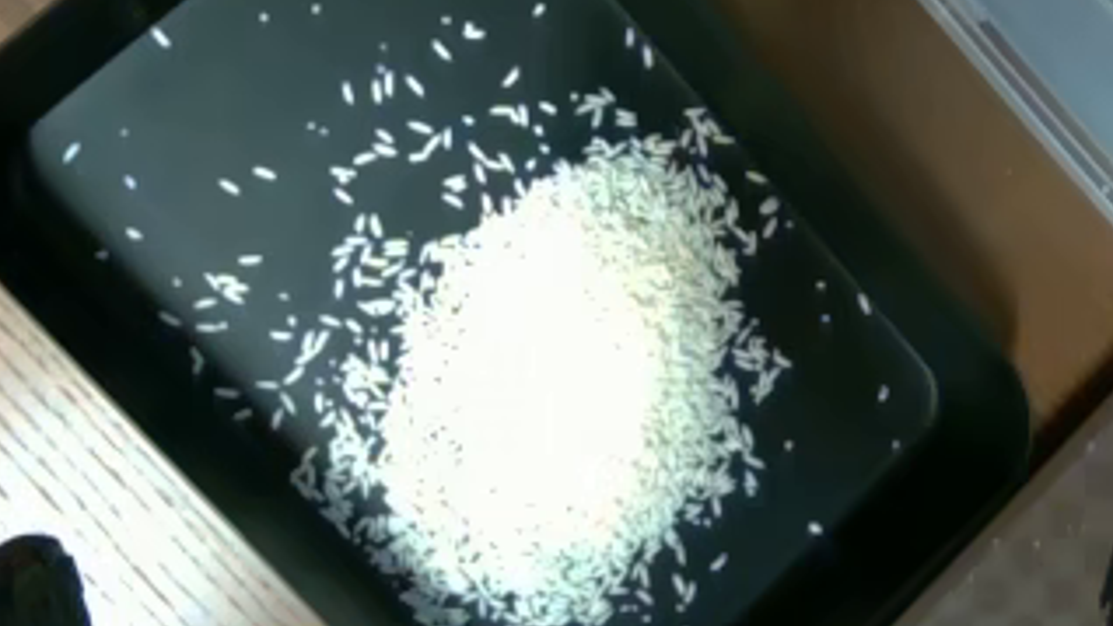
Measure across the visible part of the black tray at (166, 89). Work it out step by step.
Real size ≈ 20.0 cm
Edges: (243, 530), (743, 56)
Size in pixels = sqrt((743 - 243)^2 + (530 - 56)^2) = 689 px
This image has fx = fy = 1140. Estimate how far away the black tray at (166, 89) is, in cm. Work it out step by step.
Distance = focal length * real size / size in pixels = 1140 * 20.0 / 689 = 33.1 cm
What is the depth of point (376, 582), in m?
0.332
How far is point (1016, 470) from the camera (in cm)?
34.2
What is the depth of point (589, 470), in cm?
34.2
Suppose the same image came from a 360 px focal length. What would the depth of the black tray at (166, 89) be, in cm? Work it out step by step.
Distance = focal length * real size / size in pixels = 360 * 20.0 / 689 = 10.4 cm
